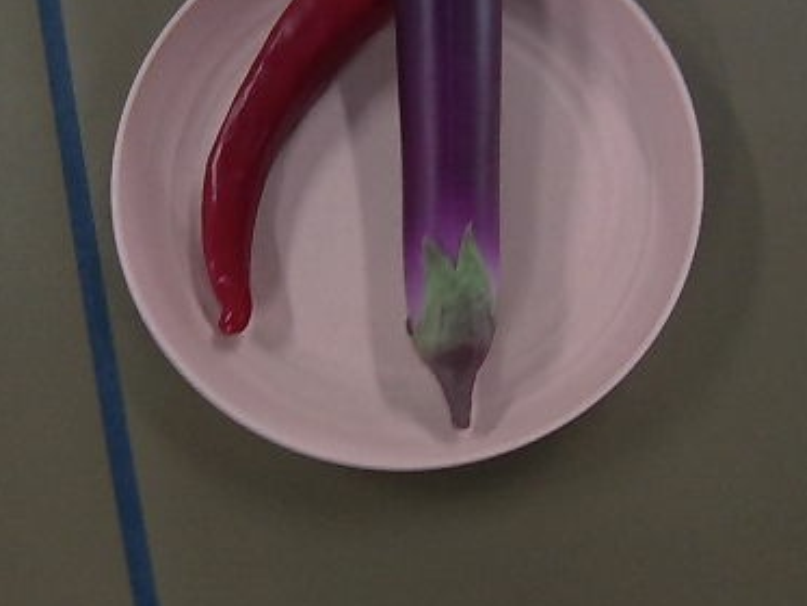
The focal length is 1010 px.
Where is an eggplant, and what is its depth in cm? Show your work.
Position in the image: (448, 40)
Edges: (400, 107), (497, 105)
Size in pixels = √((497 − 400)² + (107 − 105)²) = 97 px
True size ≈ 3.7 cm
Depth = focal length × true size / size in pixels = 1010 × 3.7 / 97 = 38.5 cm
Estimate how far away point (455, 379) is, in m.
0.38
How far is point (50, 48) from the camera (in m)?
0.44
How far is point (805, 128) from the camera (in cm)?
41.1
